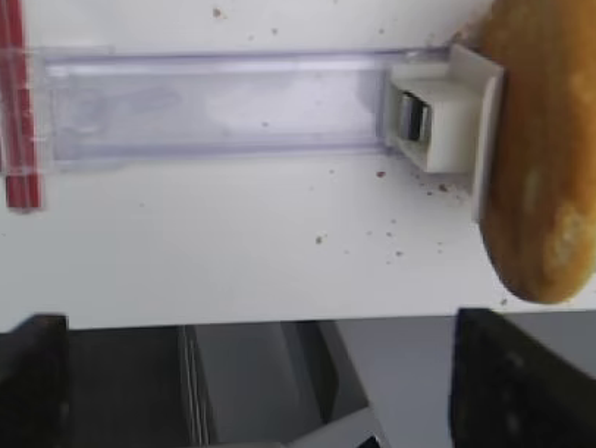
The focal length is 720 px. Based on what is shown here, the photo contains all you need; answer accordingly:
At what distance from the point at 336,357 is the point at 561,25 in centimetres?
43.7

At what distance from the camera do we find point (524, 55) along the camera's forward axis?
0.580 ft

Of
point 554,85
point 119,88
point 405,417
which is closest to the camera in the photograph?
point 554,85

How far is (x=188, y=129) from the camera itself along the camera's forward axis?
228 millimetres

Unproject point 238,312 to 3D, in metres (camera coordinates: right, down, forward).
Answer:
(-0.022, 0.032, 0.260)

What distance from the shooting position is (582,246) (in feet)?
0.529

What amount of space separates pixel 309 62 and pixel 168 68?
0.044m

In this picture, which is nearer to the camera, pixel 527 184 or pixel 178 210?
pixel 527 184

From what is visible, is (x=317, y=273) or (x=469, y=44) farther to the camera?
(x=317, y=273)

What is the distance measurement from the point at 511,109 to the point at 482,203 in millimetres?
26

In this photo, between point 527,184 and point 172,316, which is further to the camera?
point 172,316

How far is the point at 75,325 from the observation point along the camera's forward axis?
0.827 ft

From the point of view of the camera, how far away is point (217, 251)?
0.249 m

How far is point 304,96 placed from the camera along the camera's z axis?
0.229m

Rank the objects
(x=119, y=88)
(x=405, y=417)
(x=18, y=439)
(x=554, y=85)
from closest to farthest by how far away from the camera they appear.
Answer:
(x=18, y=439) → (x=554, y=85) → (x=119, y=88) → (x=405, y=417)

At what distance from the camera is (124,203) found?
0.236 m

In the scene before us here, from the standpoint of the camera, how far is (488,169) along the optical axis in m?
0.192

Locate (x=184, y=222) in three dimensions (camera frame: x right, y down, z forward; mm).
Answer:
(-39, 0, 242)

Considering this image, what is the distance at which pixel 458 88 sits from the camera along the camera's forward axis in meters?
0.202

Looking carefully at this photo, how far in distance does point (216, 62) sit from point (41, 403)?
13.9 cm

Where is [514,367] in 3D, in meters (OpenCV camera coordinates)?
(0.029, 0.019, 0.098)

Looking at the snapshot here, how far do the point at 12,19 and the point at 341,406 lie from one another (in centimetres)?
42.1

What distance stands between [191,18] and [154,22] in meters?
0.011
